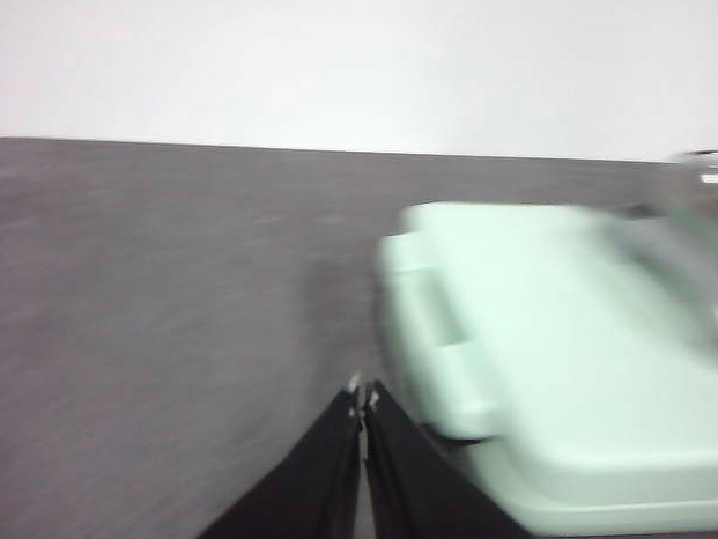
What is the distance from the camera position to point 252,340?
0.402m

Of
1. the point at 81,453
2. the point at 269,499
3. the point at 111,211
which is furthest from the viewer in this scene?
the point at 111,211

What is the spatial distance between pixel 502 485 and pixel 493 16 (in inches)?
23.65

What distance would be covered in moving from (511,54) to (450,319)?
52.2 centimetres

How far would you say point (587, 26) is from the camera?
697 mm

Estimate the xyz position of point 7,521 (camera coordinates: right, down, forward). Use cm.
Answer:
(-18.4, 13.2, 27.5)

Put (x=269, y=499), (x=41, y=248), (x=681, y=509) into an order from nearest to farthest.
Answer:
(x=269, y=499) → (x=681, y=509) → (x=41, y=248)

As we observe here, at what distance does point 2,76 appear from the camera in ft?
2.024

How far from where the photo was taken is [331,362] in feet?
1.278

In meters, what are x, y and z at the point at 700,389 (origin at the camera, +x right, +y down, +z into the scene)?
(0.179, 0.063, 0.275)

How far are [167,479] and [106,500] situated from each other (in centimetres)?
3.2

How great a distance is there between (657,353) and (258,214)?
396 mm

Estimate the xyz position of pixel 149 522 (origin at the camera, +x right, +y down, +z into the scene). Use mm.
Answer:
(-112, 135, 282)

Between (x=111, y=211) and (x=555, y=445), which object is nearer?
(x=555, y=445)

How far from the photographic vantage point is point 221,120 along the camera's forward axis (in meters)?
0.690

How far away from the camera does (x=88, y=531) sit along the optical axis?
27.4 centimetres

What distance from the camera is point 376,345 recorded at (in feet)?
1.341

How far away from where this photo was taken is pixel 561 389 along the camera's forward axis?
0.873ft

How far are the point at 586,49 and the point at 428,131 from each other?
0.774ft

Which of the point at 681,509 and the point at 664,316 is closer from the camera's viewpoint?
the point at 681,509

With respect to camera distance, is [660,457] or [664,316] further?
[664,316]

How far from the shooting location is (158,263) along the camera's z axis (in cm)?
47.1

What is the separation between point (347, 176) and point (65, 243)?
1.048 ft
